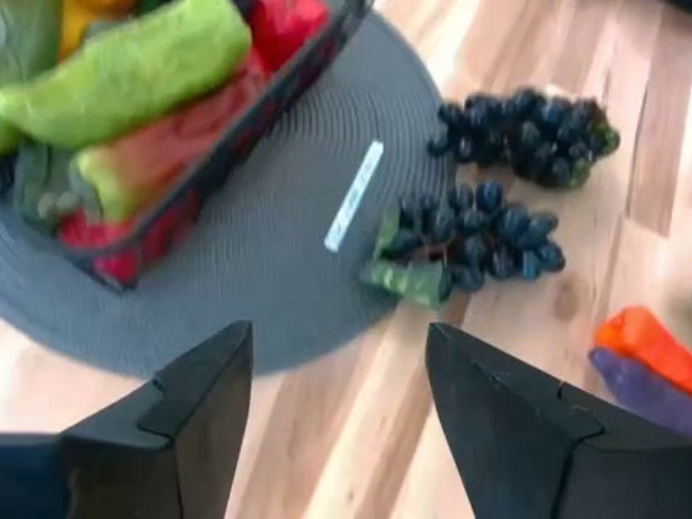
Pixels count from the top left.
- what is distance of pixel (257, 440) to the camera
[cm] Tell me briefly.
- The camera is separated from pixel (257, 440) by 25.2 cm.
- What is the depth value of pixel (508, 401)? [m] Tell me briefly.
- In camera coordinates, pixel (508, 401) has a depth of 0.075 m.
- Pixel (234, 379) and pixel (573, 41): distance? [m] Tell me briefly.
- The actual distance between pixel (234, 379) and pixel (573, 41) is close to 0.504 m.
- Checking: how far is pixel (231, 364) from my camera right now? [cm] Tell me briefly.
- The camera sees pixel (231, 364) at a depth of 7.9 cm.
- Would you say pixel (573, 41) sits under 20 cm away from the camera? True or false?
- False.
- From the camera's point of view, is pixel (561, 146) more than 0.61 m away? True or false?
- False.
